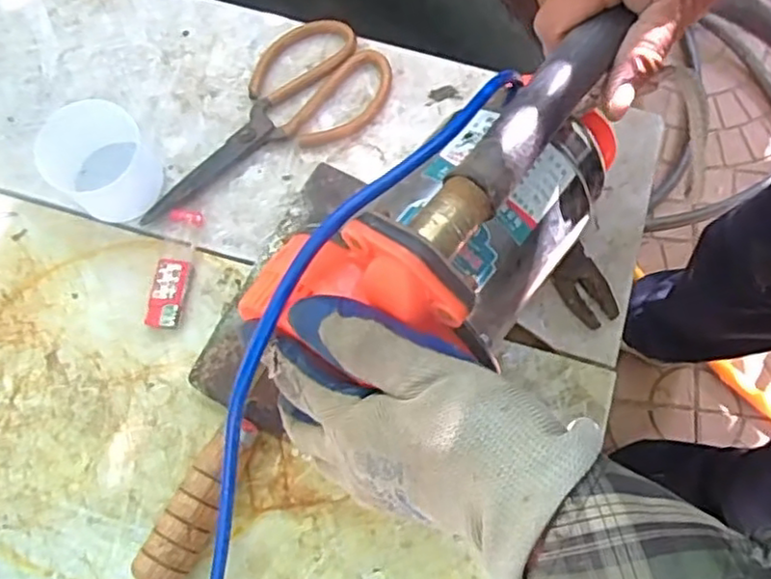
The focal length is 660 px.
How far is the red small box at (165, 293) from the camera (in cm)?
44.4
